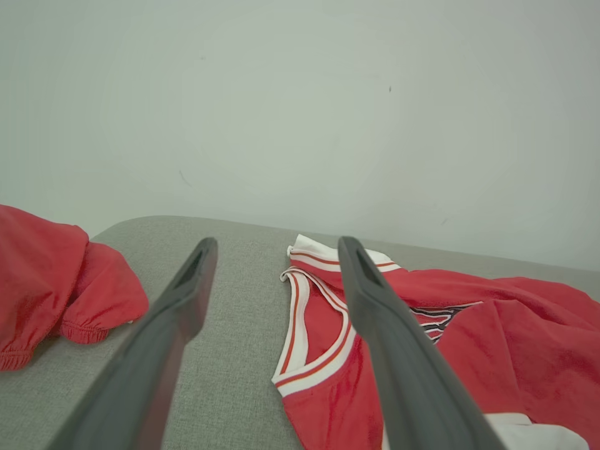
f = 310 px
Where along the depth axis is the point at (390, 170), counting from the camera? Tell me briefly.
Maybe 61.0 centimetres.
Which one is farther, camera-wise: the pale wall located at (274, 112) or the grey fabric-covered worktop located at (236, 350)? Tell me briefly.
The pale wall.
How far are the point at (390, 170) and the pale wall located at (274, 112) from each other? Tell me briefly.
About 25.2 centimetres apart.
